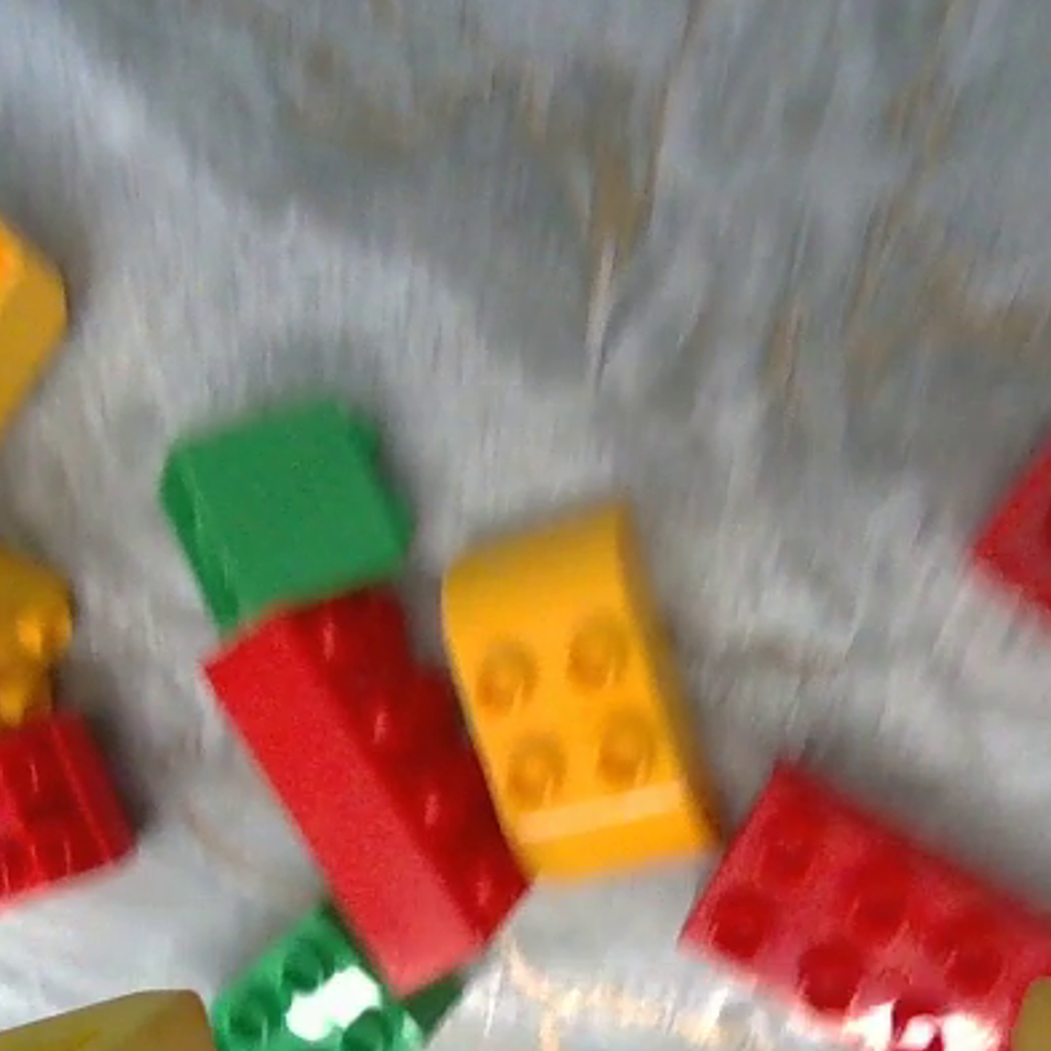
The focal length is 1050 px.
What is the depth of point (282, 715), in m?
0.168
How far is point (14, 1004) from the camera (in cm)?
23.3
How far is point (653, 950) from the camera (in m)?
0.193
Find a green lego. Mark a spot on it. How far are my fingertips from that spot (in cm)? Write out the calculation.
Where the fingertips would meet: pixel (617, 1038), depth ≈ 9.3 cm
Green lego: pixel (284, 509), depth ≈ 17.1 cm
Ahead = object depth - fingertip depth = 17.1 - 9.3 = 7.8 cm
Right of the fingertips ≈ -5.4 cm
Down from the fingertips ≈ -5.7 cm
Distance = sqrt(ahead^2 + right^2 + down^2) = sqrt(7.8^2 + (-5.4)^2 + (-5.7)^2) = 11.1 cm
